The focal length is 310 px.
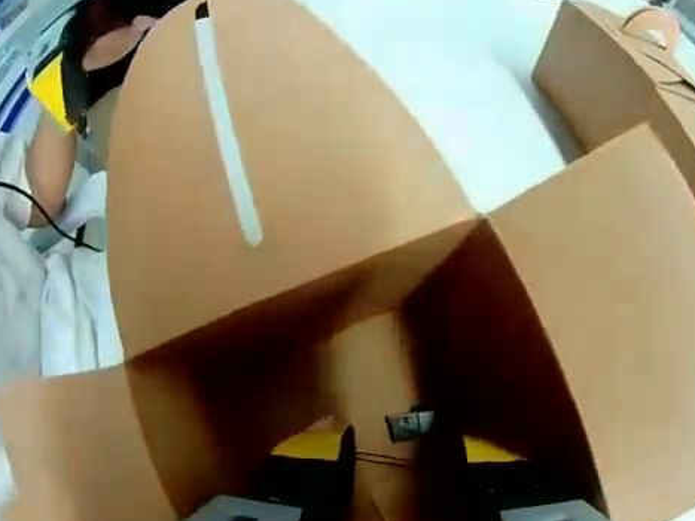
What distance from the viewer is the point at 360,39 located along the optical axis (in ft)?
0.70

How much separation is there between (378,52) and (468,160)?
4.81 inches

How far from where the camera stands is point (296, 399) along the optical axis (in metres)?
0.13

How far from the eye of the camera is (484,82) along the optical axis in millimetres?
185

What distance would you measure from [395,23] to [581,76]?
0.550ft

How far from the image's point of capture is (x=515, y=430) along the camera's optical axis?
0.07m

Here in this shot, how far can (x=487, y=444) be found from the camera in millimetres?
80

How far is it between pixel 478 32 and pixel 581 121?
0.14 meters

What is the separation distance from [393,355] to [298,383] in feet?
0.15

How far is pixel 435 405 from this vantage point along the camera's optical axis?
0.12 meters

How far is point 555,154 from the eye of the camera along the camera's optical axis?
15.9 cm

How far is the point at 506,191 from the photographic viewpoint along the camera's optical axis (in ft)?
0.50

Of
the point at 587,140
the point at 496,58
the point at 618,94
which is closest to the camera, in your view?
the point at 618,94

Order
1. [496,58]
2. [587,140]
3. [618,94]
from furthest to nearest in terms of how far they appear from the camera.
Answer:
[496,58] > [587,140] > [618,94]

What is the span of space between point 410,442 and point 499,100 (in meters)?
0.21

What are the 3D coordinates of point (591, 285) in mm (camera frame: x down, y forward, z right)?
(5, 54, 54)

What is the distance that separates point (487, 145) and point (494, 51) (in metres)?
0.12

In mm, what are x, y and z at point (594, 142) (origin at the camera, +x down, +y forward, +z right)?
(-80, 142, 151)

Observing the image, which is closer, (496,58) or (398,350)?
(398,350)

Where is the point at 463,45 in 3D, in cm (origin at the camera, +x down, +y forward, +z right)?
(-18.2, 20.3, 8.6)

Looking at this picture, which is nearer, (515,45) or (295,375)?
(295,375)

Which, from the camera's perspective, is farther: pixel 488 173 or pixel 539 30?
pixel 539 30

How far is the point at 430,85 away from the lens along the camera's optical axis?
0.19 m
